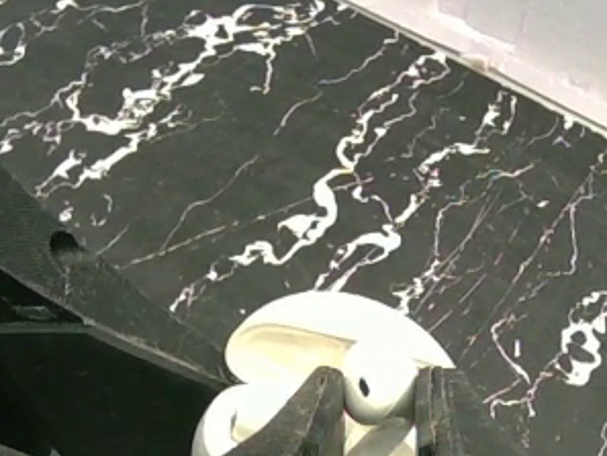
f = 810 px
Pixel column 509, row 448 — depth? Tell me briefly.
The camera is separated from pixel column 509, row 448 by 9.6 cm.
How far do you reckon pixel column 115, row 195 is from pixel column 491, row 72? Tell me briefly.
Measured point to point, pixel column 115, row 195 and pixel column 491, row 72 are 27.7 cm apart.
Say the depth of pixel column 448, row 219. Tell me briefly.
The estimated depth of pixel column 448, row 219 from the camera is 47.9 cm.
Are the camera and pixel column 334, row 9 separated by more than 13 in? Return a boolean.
True
